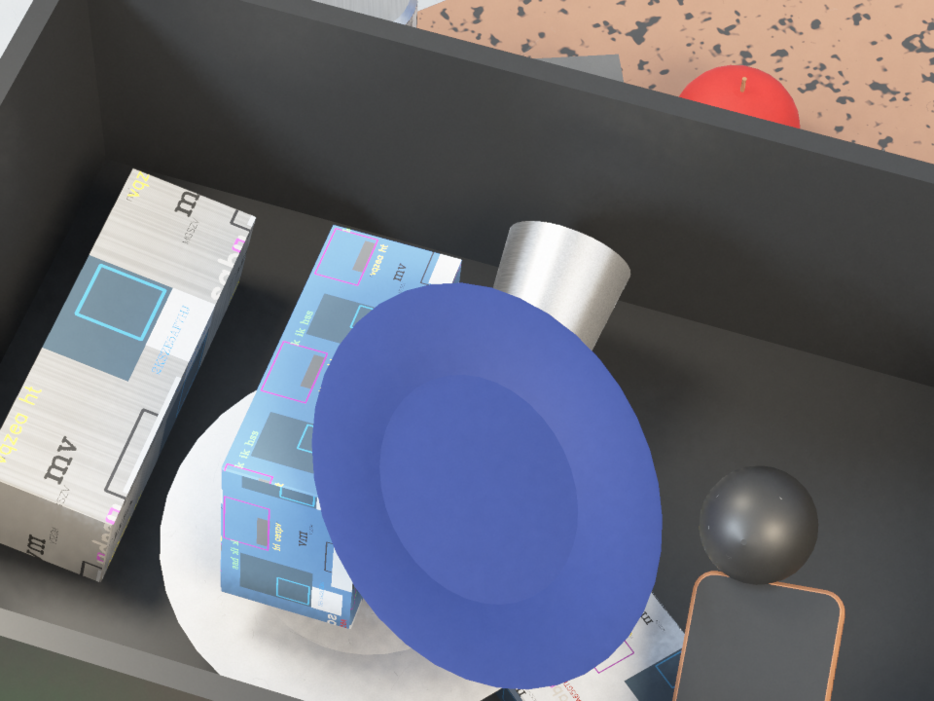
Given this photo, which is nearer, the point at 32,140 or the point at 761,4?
the point at 32,140

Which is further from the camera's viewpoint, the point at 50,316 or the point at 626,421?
the point at 50,316

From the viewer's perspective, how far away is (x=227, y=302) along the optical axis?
1.43 m

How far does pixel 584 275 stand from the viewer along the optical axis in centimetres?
133.6

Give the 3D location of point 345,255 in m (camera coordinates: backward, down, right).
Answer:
(-1.248, -0.046, -0.059)

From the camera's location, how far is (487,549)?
1.18 meters

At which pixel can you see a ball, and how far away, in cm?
(758, 525), 120.0 cm

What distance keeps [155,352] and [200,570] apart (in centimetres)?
13.2

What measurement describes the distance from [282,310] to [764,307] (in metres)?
0.27

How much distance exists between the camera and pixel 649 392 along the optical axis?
141.8 centimetres

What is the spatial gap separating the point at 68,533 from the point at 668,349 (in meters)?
0.35

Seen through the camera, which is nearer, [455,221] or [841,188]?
[841,188]

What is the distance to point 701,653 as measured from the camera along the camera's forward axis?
1230 millimetres

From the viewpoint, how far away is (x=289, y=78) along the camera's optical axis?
138.7cm

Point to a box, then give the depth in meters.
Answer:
(117, 372), 1.327 meters

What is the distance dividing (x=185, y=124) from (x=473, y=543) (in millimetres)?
381

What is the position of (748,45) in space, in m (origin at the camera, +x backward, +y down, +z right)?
(-1.572, -0.187, 0.172)

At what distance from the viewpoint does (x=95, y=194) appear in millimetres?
1482

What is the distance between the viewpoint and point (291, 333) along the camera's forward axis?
3.980ft
